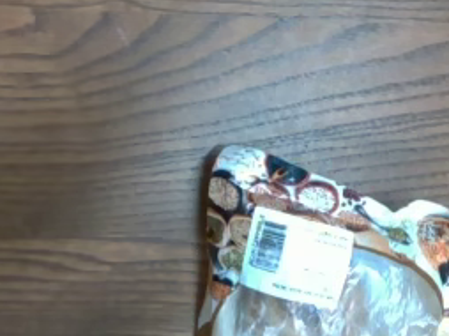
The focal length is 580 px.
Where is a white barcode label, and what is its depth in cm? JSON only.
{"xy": [299, 248], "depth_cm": 27.1}
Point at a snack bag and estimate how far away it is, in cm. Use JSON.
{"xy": [350, 282], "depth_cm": 27.2}
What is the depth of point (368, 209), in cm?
27.7
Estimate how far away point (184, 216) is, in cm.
31.2
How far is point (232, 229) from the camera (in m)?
0.280
